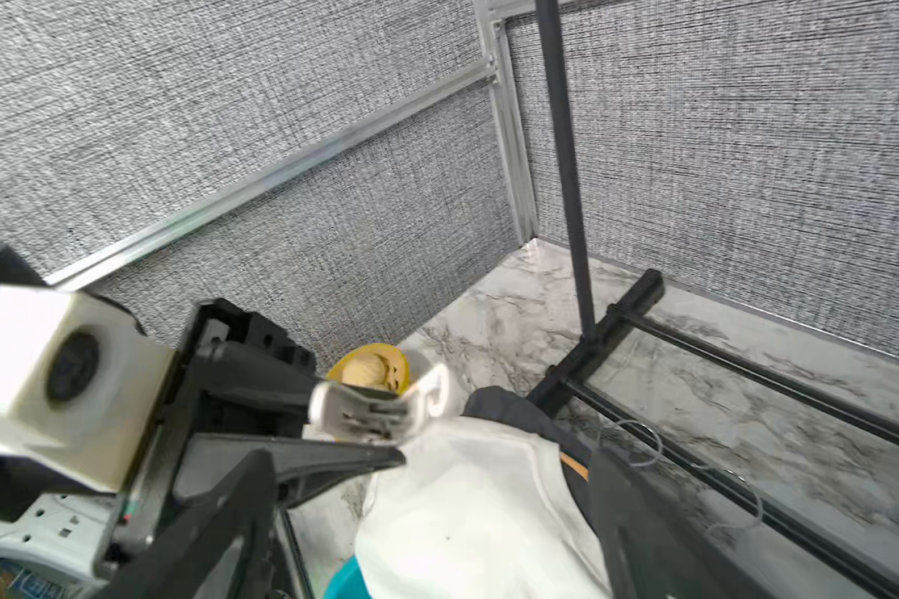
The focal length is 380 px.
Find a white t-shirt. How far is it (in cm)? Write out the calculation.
Location: (475, 533)
Edge pixels: (364, 512), (579, 512)
Apparent span = 579 - 364 = 215 px
Physical span: about 22.0 cm
Distance from the camera = focal length * physical span / apparent span = 380 * 22.0 / 215 = 38.9 cm
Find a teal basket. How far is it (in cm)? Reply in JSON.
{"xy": [342, 587], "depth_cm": 37.8}
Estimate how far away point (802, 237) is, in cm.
51.7
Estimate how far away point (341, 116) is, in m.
0.661
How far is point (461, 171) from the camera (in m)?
0.840
